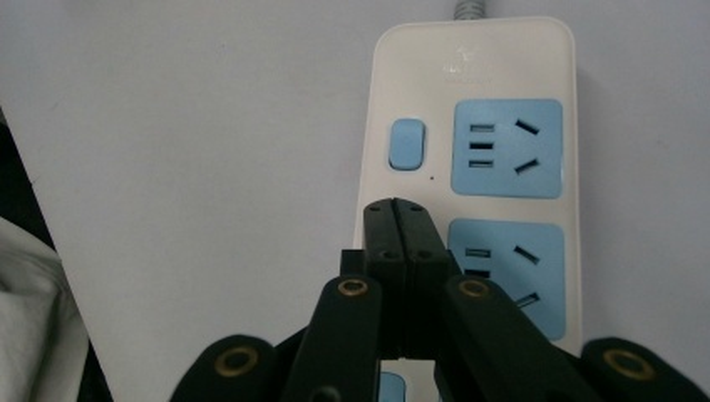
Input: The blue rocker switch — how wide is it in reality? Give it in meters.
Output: approximately 0.011 m
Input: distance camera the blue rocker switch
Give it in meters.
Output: approximately 0.126 m
